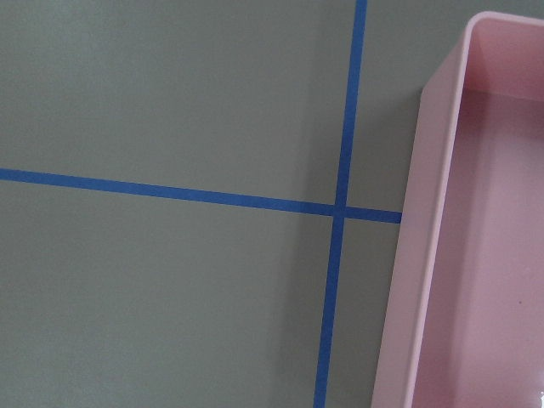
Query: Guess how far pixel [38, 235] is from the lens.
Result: I'd estimate 13.8 inches.
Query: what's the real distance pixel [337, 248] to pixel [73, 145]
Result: Approximately 9.8 inches.
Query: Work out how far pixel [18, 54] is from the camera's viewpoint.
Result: Somewhere near 13.9 inches.
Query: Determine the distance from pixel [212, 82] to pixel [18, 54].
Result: Approximately 7.0 inches.
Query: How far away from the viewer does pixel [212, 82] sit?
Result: The depth is 13.7 inches.
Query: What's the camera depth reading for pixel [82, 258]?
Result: Looks like 13.7 inches.
